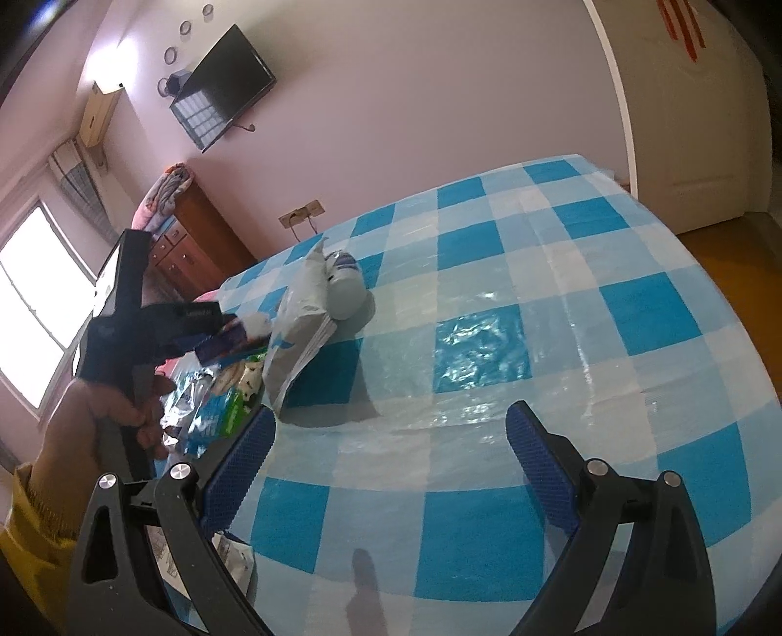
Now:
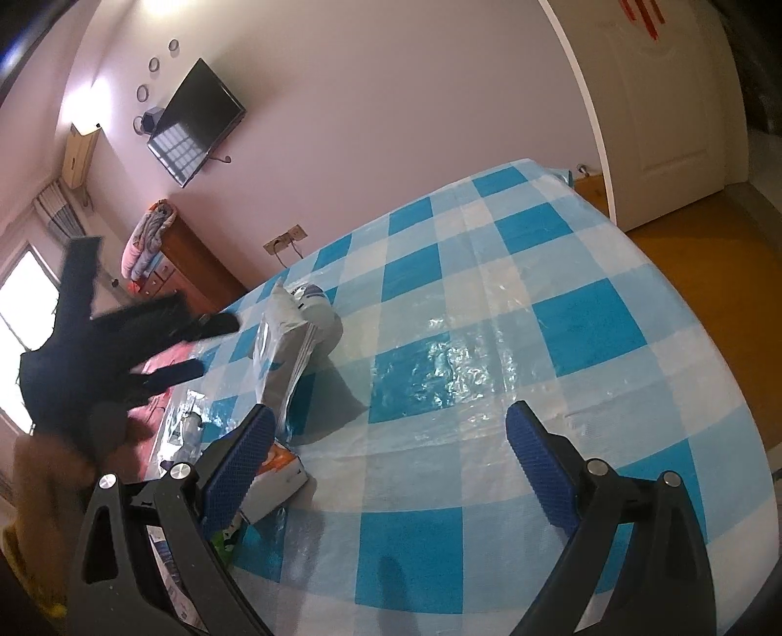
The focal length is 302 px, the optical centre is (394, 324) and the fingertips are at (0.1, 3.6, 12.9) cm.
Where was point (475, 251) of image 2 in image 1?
[535, 231]
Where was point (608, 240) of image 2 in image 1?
[662, 238]
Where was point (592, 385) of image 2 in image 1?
[660, 366]
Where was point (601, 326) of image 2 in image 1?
[664, 314]
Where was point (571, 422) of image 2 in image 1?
[644, 399]
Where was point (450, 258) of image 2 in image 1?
[510, 235]
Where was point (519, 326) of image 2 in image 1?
[588, 305]
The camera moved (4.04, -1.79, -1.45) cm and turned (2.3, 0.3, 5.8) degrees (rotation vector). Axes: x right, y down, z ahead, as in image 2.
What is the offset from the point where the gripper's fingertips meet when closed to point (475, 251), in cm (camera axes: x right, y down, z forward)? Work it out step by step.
In image 1: (535, 231)
Lens distortion: too large to triangulate
Depth ≈ 23.7 cm
Right of the camera ≈ 6.6 cm
Down from the camera ≈ -6.0 cm
From the fingertips = (right, down, depth) - fingertips = (6.6, -6.0, 23.7) - (0.1, 3.6, 12.9) = (6.5, -9.6, 10.8) cm
Between the fingers? no
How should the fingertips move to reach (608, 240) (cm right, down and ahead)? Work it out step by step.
In image 1: (662, 238)
Lens distortion: too large to triangulate
Depth ≈ 17.0 cm
Right of the camera ≈ 15.3 cm
Down from the camera ≈ -6.0 cm
From the fingertips = (right, down, depth) - fingertips = (15.3, -6.0, 17.0) - (0.1, 3.6, 12.9) = (15.2, -9.6, 4.1) cm
Between the fingers? no
